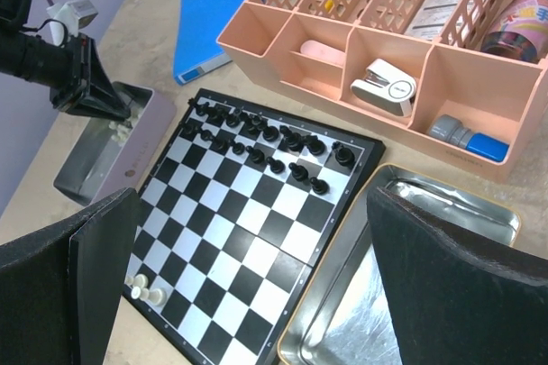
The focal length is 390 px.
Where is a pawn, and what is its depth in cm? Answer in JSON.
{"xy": [319, 184], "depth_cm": 39.3}
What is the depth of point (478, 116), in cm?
36.5
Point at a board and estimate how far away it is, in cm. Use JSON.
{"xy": [239, 224], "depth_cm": 42.7}
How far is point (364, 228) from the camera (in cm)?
36.4
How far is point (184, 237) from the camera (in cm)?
45.9
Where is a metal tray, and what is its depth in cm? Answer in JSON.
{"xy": [340, 333], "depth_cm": 34.3}
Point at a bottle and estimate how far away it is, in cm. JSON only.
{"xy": [449, 131], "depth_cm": 34.1}
